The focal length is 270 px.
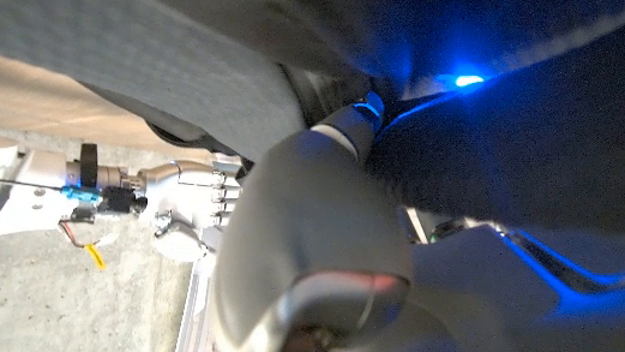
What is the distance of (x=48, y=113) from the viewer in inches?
18.19

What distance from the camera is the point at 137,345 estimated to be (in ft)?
2.840

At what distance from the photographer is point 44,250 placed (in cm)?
69.1

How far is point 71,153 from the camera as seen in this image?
27.37 inches

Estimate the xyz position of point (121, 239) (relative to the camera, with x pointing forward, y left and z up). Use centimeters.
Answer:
(82.6, 55.2, -17.1)

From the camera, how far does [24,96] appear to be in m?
0.384

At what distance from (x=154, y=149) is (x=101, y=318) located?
0.454 m

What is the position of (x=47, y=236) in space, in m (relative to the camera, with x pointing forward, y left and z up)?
(0.694, 0.632, -0.132)

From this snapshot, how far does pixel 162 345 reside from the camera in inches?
36.75

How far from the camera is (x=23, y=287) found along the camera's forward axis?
0.663 m

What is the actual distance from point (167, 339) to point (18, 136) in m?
0.685

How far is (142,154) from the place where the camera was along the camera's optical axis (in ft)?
2.710

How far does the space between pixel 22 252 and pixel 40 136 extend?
0.247 m

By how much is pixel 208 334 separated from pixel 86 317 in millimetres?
332

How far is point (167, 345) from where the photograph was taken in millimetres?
946

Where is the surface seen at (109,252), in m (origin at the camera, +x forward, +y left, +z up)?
(0.801, 0.567, -0.199)
